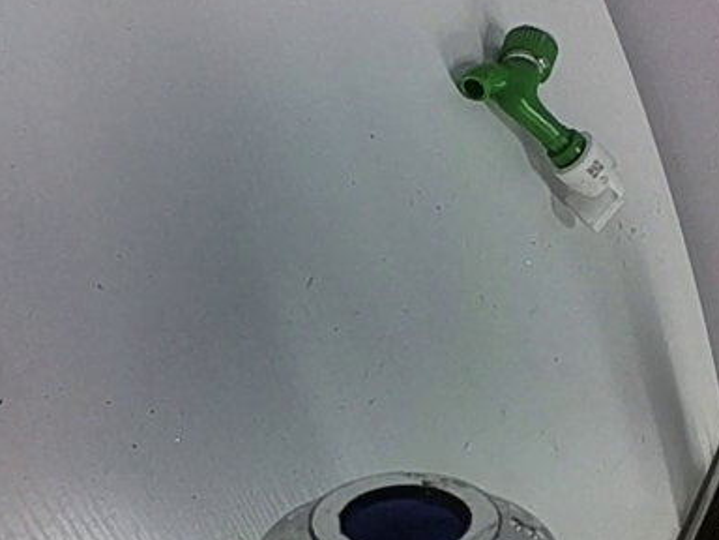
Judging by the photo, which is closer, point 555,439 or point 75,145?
point 75,145

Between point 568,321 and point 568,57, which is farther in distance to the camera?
point 568,57

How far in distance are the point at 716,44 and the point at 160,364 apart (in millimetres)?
608

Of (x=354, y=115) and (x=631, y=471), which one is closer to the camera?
(x=354, y=115)

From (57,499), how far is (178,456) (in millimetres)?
50

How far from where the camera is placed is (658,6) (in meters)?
0.581

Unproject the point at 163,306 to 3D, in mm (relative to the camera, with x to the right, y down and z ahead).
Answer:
(-74, 13, 233)

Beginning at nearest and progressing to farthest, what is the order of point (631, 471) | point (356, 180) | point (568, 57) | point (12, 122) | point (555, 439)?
point (12, 122)
point (356, 180)
point (555, 439)
point (631, 471)
point (568, 57)

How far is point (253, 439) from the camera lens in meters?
0.249

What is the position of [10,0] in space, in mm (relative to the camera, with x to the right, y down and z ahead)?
(-134, -101, 204)

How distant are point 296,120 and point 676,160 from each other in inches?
19.94

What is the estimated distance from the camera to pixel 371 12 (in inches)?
13.40

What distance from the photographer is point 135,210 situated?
23.1cm

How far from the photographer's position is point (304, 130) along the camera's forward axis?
294mm

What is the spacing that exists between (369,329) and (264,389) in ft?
0.215

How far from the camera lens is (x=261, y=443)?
25.1 centimetres

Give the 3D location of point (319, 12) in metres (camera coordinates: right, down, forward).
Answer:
(-0.022, -0.133, 0.313)

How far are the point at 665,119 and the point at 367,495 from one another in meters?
0.665

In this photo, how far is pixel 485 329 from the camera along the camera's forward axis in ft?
1.186

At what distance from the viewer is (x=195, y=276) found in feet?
0.803

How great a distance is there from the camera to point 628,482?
1.499ft

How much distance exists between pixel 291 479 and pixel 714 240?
57.5cm

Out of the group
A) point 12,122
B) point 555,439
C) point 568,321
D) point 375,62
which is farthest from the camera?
point 568,321
